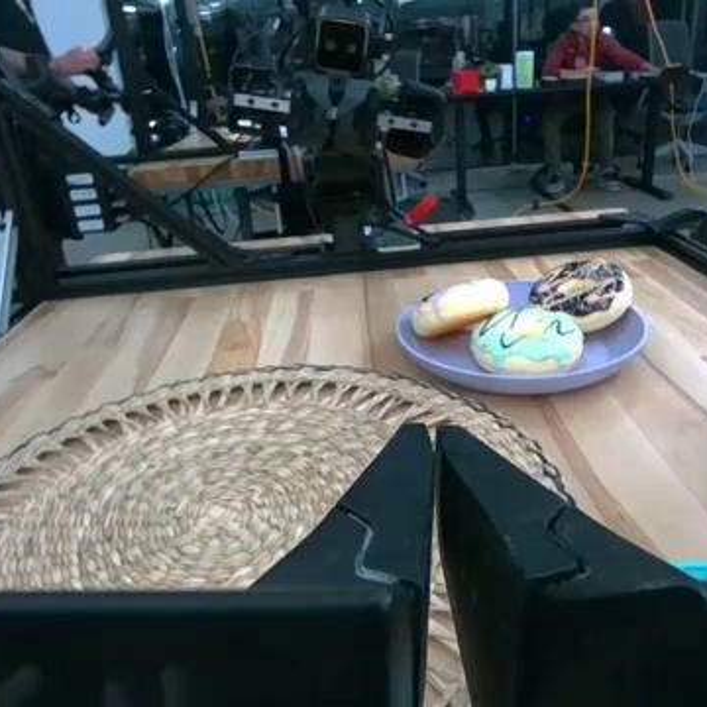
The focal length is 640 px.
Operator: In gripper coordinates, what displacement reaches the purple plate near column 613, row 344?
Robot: 16.7 centimetres to the right, 11.1 centimetres down, 37.2 centimetres forward.
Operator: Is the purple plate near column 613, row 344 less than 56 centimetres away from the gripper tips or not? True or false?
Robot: True.
